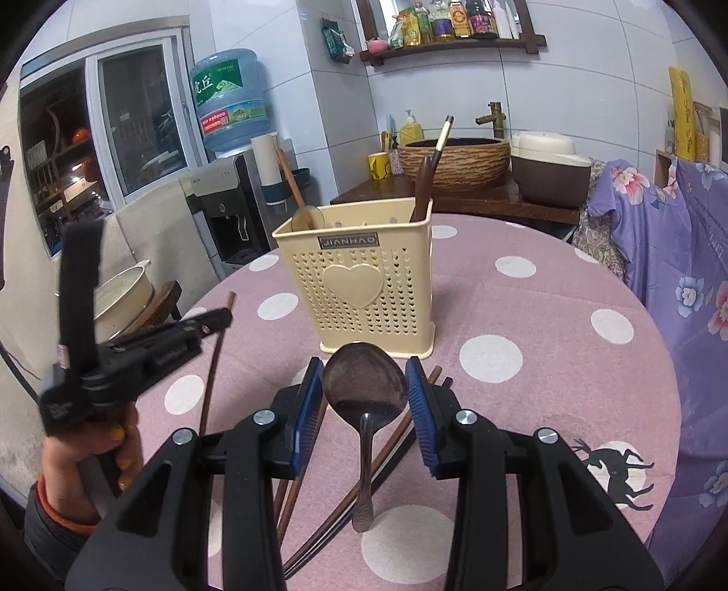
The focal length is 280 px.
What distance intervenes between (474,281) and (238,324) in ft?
1.20

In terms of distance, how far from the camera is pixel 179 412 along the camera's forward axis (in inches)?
10.73

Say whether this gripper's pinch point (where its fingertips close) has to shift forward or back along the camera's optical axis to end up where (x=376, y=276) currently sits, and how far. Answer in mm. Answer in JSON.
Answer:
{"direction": "forward", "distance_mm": 114}

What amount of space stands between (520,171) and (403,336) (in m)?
0.59

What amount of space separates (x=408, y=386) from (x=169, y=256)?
1107mm

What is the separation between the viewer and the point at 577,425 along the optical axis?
0.586ft

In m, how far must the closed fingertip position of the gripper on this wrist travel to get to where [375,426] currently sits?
0.03

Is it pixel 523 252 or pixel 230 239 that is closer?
pixel 523 252

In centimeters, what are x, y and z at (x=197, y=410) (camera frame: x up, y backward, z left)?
(-14.2, -27.4, 20.3)

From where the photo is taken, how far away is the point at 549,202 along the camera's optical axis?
0.58 metres

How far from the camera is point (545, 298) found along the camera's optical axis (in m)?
0.33

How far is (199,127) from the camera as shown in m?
0.87

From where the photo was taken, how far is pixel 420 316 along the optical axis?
0.26 meters

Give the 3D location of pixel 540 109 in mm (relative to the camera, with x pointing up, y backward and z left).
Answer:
(719, -749, -685)

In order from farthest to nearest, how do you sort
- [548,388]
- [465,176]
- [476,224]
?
[465,176] > [476,224] > [548,388]

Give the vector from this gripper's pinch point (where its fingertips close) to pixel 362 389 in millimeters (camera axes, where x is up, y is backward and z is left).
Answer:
(-3, 18, 2)

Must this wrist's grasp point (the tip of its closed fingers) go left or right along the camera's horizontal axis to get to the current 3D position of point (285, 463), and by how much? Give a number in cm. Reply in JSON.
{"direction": "left", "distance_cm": 2.3}

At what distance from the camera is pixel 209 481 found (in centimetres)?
6.2

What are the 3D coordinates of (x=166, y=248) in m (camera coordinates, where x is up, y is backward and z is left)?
(0.173, -0.864, 0.758)

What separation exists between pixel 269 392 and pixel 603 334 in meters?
0.41

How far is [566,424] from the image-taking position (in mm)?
184

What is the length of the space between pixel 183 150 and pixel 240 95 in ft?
1.24

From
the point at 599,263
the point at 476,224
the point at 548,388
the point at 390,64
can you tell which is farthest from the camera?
the point at 390,64

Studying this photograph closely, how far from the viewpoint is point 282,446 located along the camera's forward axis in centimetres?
7.0

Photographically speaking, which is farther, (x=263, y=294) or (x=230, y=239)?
(x=230, y=239)

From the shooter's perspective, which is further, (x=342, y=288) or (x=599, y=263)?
(x=599, y=263)

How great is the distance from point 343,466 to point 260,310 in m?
0.30
